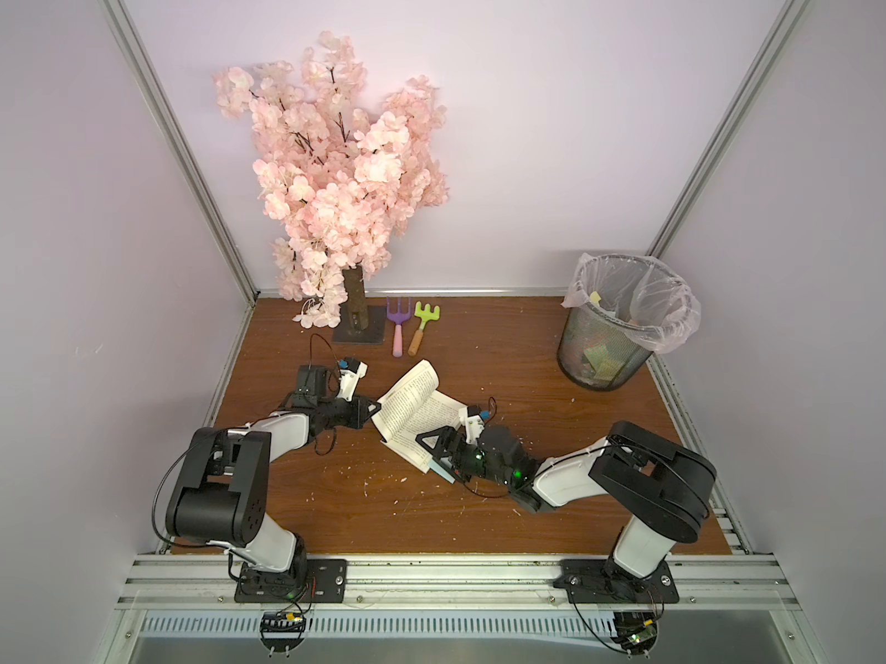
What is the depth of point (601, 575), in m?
0.749
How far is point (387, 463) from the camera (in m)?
0.903
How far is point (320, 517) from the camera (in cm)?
82.7
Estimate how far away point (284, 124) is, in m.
0.723
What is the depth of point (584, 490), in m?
0.579
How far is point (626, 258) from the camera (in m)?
0.934
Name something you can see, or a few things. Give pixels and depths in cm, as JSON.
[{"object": "green garden rake toy", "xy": [425, 314], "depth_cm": 117.6}, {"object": "aluminium front rail", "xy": [433, 582], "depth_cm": 76.3}, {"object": "pink cherry blossom tree", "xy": [337, 180], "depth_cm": 68.8}, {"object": "dark square tree base", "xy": [374, 332], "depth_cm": 114.6}, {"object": "purple garden fork toy", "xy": [398, 318], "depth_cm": 116.9}, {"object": "black mesh waste bin", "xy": [597, 351], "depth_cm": 94.0}]
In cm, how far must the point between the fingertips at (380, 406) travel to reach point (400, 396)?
5.3
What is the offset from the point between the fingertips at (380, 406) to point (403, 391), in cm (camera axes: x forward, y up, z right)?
0.4, 3.4, 5.4
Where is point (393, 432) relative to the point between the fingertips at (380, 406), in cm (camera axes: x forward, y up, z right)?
-2.3, -5.4, 3.2
